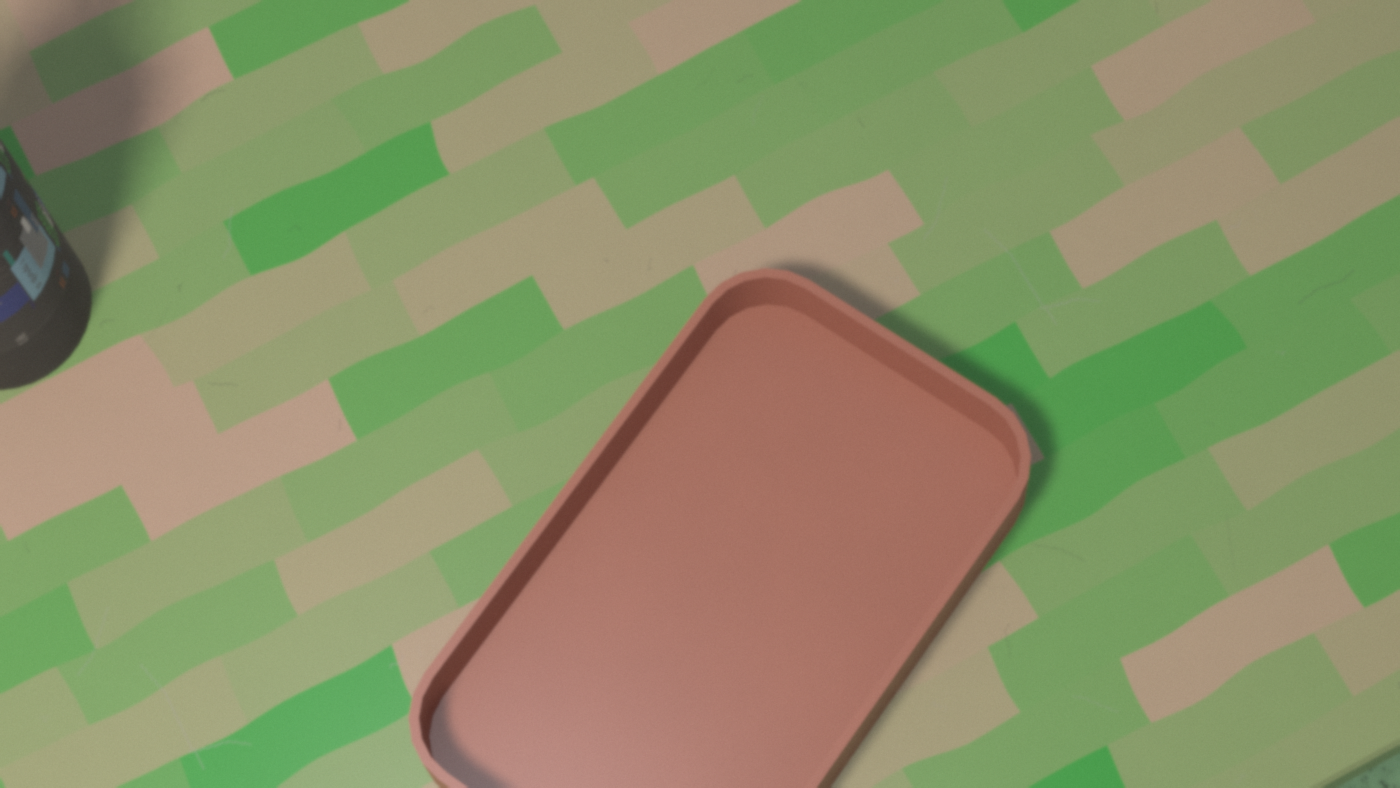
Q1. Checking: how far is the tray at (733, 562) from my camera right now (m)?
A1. 1.24

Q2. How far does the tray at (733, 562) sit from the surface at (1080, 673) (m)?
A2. 0.15

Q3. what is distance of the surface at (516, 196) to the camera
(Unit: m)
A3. 1.30

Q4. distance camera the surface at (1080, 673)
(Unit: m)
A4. 1.21

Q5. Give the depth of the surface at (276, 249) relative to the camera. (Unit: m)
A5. 1.30

